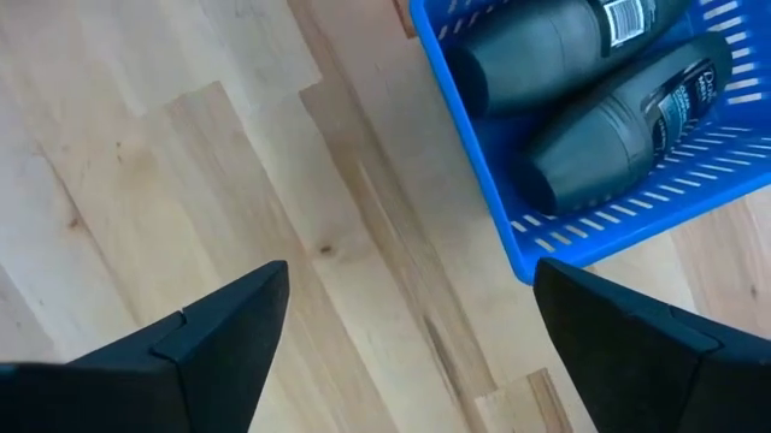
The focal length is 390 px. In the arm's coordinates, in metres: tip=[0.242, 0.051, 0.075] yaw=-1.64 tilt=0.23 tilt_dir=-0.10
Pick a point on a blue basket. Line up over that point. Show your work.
Blue basket: pixel (716, 168)
Spot straight below the gripper: (404, 231)
Gap right in the image ≈ 0.126 m
Gap up in the image ≈ 0.033 m
Image right, in the arm's axes = (cos(yaw), sin(yaw)) = (cos(-1.64), sin(-1.64)) = (-0.069, -0.998)
Image up, in the arm's axes = (-sin(yaw), cos(yaw)) = (0.998, -0.069)
Move = gap right * image right + gap up * image up = 0.126 * (-0.069, -0.998) + 0.033 * (0.998, -0.069) = (0.024, -0.128) m
New position = tip + move = (0.242, 0.051) + (0.024, -0.128) = (0.266, -0.077) m
Distance to move = sqrt(0.024^2 + (-0.128)^2) = 0.130 m
Lined up already (within 0.02 m)? 0.130 >= 0.02, so no
